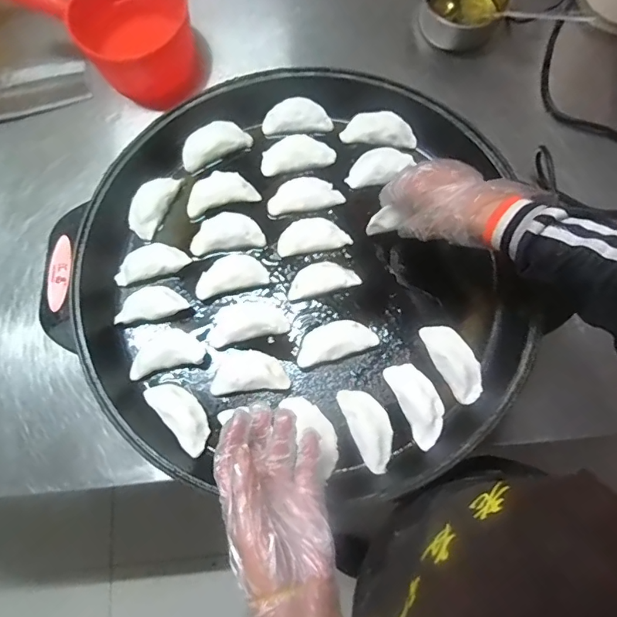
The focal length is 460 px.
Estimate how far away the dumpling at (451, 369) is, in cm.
54.2
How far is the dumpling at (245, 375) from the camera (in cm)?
54.0
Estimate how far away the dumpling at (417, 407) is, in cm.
52.3
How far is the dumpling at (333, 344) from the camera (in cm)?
56.2
